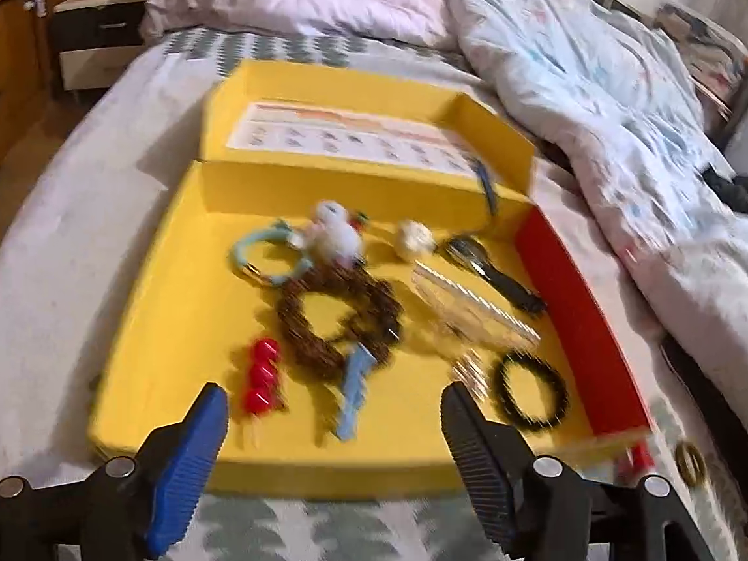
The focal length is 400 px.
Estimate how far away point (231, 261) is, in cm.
32.0
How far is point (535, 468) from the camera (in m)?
0.070
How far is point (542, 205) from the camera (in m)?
0.453
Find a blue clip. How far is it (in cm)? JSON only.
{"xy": [359, 363], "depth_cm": 23.5}
